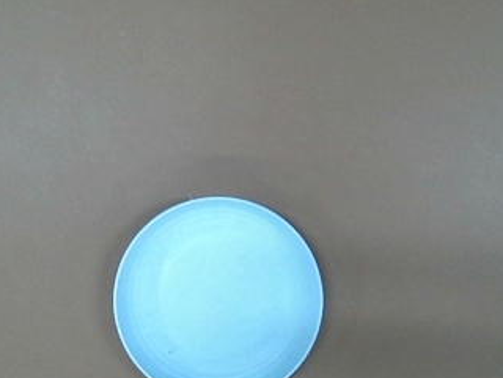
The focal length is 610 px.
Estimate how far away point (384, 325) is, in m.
0.610
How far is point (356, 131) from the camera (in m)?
0.595
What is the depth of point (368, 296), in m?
0.608
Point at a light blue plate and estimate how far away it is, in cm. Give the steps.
Pixel: (216, 289)
Edges: (144, 226), (291, 373)
Apparent size = sqrt((291 - 144)^2 + (373 - 226)^2) = 208 px
Actual size ≈ 20.0 cm
Distance = focal length * actual size / apparent size = 610 * 20.0 / 208 = 58.7 cm
